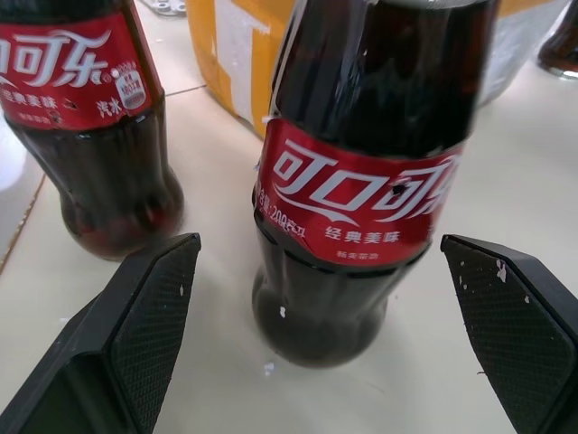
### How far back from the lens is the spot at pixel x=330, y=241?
Approx. 8.7 cm

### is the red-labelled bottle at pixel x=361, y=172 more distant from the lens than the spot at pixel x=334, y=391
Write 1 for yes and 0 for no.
0

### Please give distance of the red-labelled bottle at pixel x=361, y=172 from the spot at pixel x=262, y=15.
Approx. 15.0 cm

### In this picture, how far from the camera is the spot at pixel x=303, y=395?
Approx. 14.8 cm

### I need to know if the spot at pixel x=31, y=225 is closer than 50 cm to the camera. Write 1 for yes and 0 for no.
1

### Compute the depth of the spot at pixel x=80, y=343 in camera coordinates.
Approx. 5.7 cm

